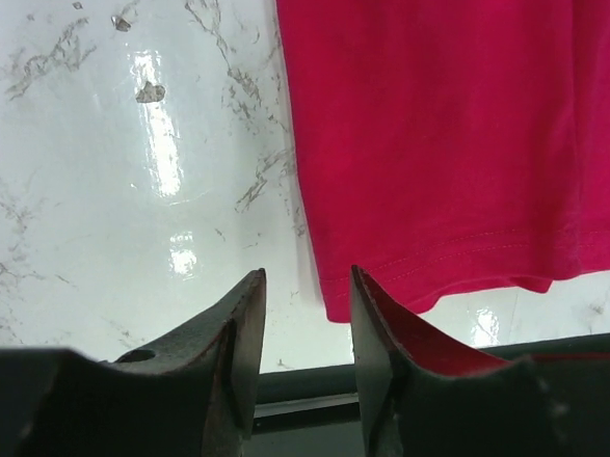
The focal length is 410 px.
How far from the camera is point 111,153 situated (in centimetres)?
16.1

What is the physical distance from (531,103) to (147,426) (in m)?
0.179

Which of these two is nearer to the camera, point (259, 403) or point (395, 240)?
point (395, 240)

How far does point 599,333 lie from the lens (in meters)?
0.231

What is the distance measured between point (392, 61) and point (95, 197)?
130 millimetres

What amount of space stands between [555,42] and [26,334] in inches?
10.16

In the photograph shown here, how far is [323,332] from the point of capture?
0.206 meters

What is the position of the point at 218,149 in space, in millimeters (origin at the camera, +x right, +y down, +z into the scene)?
(-35, -32, 165)

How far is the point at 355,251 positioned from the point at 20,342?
0.521 ft

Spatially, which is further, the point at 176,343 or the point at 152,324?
the point at 152,324

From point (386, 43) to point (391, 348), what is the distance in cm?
11.9

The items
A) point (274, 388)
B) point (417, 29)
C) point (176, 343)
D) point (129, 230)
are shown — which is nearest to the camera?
point (176, 343)

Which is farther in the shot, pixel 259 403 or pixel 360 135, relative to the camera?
pixel 259 403

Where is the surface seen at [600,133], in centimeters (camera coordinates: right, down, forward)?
(13.0, -4.2, 17.6)

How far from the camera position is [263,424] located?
225mm

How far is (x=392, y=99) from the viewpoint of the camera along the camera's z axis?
16.0cm

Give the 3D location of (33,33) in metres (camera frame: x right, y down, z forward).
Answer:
(-0.095, -0.068, 0.142)

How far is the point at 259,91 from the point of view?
6.25 inches

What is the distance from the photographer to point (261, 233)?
0.181m

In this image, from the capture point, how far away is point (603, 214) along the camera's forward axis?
0.630 ft

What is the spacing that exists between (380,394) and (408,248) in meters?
0.109

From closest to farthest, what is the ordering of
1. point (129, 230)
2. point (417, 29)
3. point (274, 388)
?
point (417, 29) → point (129, 230) → point (274, 388)

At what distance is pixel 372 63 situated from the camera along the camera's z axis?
154mm
